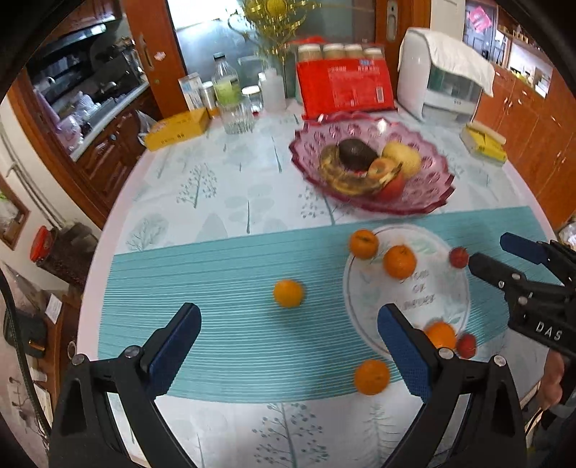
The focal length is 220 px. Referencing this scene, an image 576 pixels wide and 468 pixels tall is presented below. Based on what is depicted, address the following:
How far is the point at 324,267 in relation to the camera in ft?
0.947

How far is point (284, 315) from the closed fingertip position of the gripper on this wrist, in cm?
13.9

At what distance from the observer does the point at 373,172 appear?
30.7 cm

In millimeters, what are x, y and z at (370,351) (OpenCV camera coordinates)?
(99, 125, 225)

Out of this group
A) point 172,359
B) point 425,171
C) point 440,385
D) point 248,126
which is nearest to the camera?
point 440,385

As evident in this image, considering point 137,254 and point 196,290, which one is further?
point 137,254

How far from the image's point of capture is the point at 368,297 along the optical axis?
0.260 m

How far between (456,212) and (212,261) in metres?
0.427

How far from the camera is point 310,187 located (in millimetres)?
367

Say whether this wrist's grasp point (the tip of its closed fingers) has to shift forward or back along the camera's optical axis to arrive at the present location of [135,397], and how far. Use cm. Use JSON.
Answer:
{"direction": "back", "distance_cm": 8.8}

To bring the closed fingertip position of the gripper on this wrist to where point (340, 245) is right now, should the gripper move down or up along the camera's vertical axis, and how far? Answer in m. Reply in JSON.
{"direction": "up", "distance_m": 0.033}

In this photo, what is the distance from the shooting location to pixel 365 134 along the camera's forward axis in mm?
390

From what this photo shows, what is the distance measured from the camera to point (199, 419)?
0.191 meters

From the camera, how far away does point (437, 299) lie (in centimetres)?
24.5

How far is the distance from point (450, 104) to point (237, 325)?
0.731 metres

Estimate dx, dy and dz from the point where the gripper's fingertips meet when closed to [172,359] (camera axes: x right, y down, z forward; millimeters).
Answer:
(-47, 14, -55)

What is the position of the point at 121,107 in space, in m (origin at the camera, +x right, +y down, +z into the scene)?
(-1.209, -1.006, 1.046)

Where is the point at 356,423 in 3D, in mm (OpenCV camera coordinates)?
(79, 202, 180)

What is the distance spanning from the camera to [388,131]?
37.3cm

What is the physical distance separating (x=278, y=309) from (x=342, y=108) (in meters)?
0.483

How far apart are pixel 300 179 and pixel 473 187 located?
0.388 metres

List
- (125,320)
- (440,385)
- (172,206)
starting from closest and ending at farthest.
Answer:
(440,385), (125,320), (172,206)

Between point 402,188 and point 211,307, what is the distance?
1.053 ft

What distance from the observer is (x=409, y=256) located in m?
0.245

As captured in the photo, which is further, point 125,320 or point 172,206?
point 172,206

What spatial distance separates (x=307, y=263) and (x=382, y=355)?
0.155 metres

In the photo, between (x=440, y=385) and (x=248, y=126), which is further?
(x=248, y=126)
